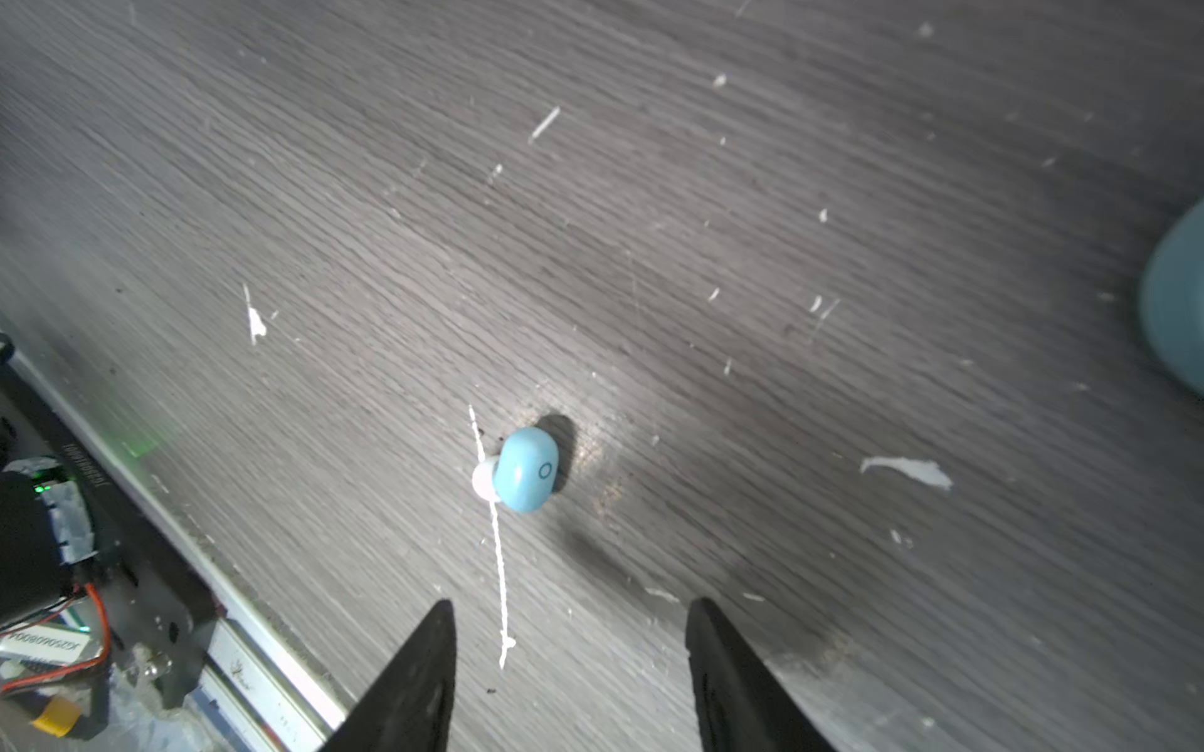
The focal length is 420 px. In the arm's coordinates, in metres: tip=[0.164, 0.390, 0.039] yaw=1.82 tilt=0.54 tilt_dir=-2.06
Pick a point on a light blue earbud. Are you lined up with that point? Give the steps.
Light blue earbud: at (527, 469)
Spot straight below the gripper: (607, 565)
Gap right in the image ≈ -0.017 m
Gap up in the image ≈ 0.028 m
Image right, in the arm's axes = (cos(yaw), sin(yaw)) = (cos(1.82), sin(1.82)) = (-0.247, 0.969)
Image up, in the arm's axes = (-sin(yaw), cos(yaw)) = (-0.969, -0.247)
Move = gap right × image right + gap up × image up = -0.017 × (-0.247, 0.969) + 0.028 × (-0.969, -0.247) = (-0.023, -0.023) m
Goal = tip + move = (0.164, 0.390) + (-0.023, -0.023) = (0.141, 0.367) m
Distance to move = √((-0.023)² + (-0.023)²) = 0.033 m
Lined up (within 0.02 m)? 0.033 ≥ 0.02, so no
